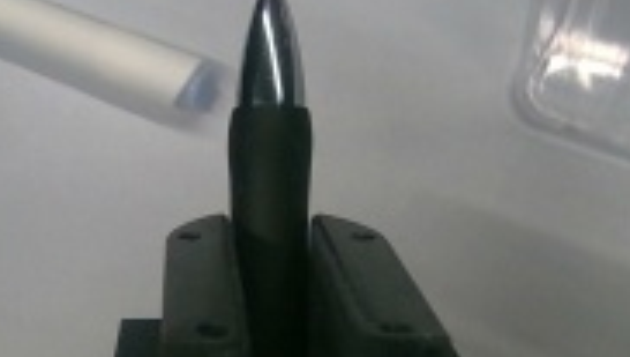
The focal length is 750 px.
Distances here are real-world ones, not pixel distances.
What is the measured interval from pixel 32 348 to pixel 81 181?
4.1 cm

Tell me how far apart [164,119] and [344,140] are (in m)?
0.043

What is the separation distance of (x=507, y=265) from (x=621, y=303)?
2.1 centimetres

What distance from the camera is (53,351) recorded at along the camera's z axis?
6.49 inches

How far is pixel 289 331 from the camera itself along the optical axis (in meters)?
0.083

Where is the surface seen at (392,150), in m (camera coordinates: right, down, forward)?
(0.016, -0.006, 0.165)

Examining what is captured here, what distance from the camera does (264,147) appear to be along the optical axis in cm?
8.7

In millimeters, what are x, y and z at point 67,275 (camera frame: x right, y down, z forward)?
(-58, 23, 169)

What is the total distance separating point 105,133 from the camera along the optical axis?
177 mm

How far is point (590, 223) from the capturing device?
15.5 centimetres

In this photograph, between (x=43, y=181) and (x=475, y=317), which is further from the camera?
(x=43, y=181)

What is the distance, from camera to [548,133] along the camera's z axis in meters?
0.160

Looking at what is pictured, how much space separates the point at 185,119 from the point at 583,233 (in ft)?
0.286

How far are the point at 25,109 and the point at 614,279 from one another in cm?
13.7

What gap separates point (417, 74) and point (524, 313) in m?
0.054

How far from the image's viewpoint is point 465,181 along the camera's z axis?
6.31 inches

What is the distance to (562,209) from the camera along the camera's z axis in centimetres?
15.6

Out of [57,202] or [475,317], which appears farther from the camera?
[57,202]

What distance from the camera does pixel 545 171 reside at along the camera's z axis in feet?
0.520

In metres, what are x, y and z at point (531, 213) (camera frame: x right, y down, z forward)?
(0.041, 0.007, 0.157)
